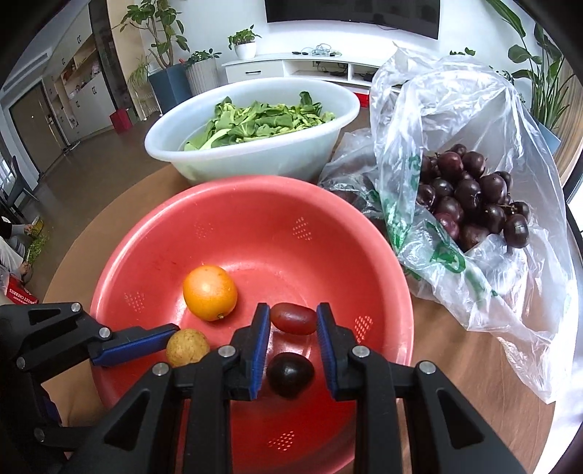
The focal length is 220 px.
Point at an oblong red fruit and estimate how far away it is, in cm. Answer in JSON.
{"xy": [293, 319], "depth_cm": 12.3}
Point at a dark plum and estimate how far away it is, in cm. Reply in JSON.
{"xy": [290, 374], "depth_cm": 11.4}
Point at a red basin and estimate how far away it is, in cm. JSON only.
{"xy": [146, 255], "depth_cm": 14.1}
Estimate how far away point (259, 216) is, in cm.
16.4
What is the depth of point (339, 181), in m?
0.18
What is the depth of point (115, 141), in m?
1.72
